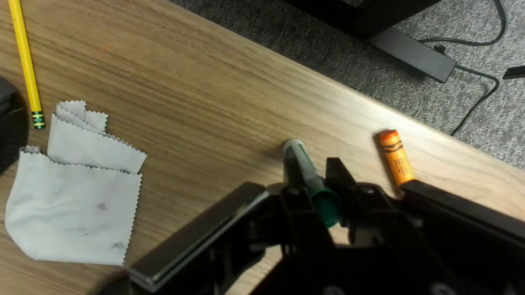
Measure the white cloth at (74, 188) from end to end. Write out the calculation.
Physical size ≈ 13.3 cm
Edge pixels: (60, 261), (91, 111)
Size in the image = √((91 − 60)² + (261 − 111)²) = 153 px
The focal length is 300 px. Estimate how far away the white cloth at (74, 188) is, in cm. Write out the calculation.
Depth = focal length × physical size / size in the image = 300 × 13.3 / 153 = 26.1 cm
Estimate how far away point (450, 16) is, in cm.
91.2
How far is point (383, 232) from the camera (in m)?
0.094
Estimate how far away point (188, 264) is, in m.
0.088
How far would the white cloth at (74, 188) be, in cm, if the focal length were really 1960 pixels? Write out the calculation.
Depth = focal length × physical size / size in the image = 1960 × 13.3 / 153 = 170.4 cm
